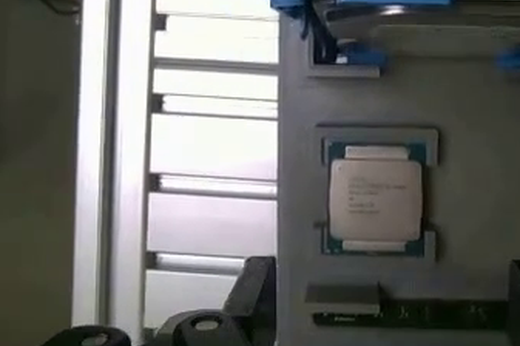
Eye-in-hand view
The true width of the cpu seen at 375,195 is 43 mm.
